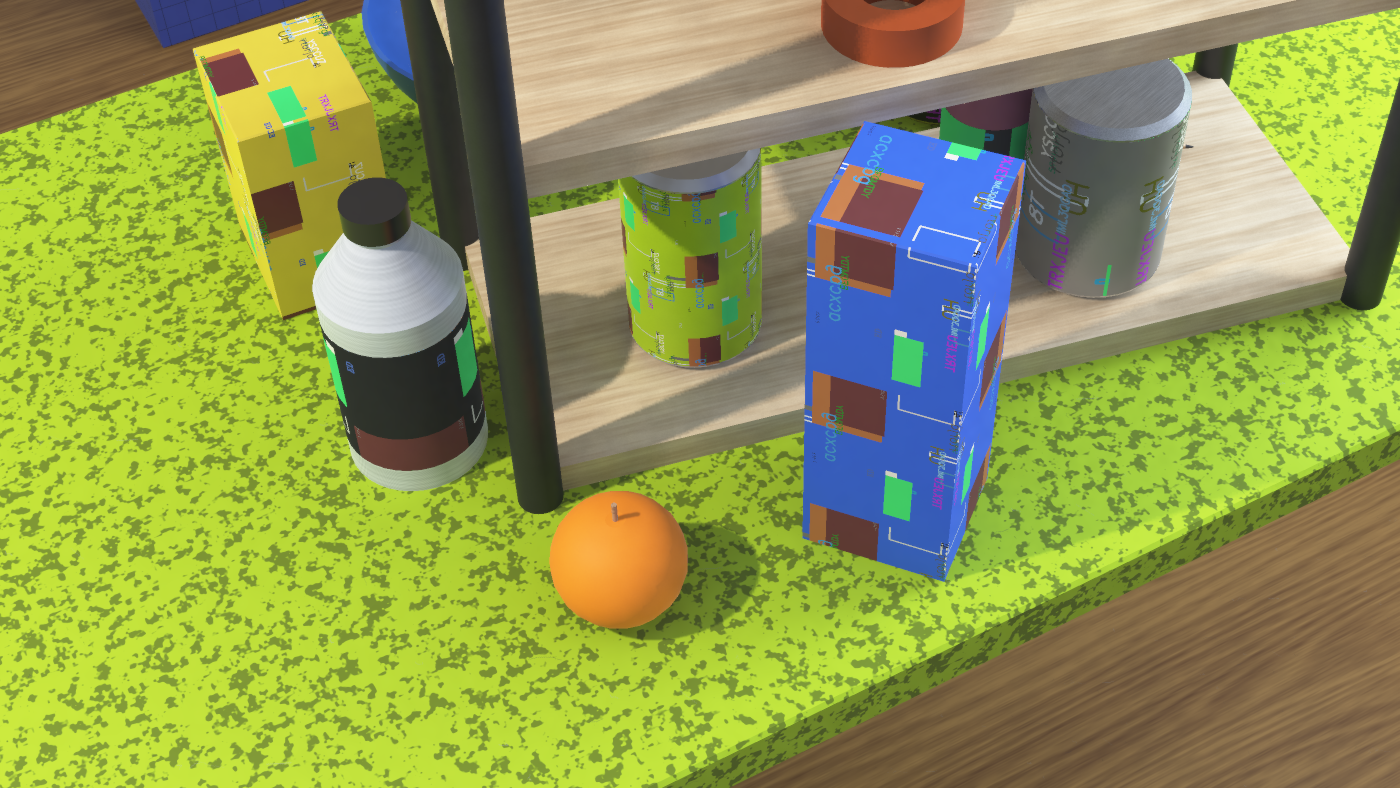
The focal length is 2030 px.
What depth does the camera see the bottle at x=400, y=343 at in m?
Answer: 0.888 metres
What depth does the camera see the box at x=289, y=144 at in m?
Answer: 0.965 metres
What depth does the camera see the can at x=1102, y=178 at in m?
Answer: 0.949 metres
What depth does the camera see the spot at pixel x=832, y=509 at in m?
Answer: 0.911 metres
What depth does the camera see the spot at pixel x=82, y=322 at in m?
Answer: 1.044 metres
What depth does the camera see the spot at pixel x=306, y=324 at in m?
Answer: 1.038 metres
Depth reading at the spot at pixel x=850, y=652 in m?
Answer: 0.893 metres
